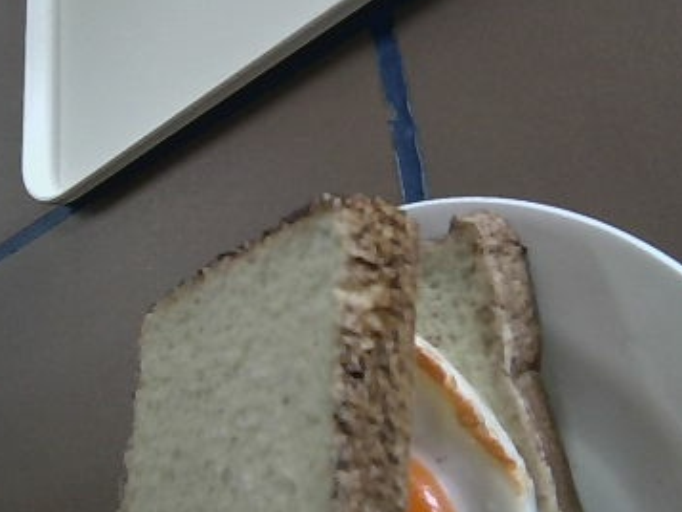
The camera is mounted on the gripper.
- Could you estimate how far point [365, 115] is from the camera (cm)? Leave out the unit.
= 31.2
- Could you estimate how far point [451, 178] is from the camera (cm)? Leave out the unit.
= 28.2
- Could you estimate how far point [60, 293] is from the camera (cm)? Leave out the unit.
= 40.5
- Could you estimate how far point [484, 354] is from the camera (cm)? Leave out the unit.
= 21.3
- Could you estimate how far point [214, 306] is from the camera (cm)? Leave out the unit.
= 16.2
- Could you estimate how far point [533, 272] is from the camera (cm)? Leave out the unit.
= 22.3
